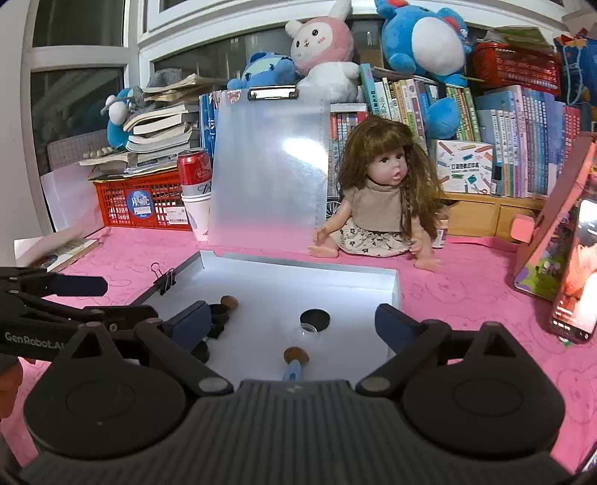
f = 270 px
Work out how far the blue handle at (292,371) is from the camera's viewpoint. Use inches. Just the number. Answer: 9.0
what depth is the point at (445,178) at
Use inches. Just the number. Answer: 18.1
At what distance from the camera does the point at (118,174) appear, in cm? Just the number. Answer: 64.7
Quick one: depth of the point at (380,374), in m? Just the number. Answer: 0.060
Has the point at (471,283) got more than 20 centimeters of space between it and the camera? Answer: yep
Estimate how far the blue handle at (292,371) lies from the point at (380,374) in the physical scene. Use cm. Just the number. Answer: 19.1
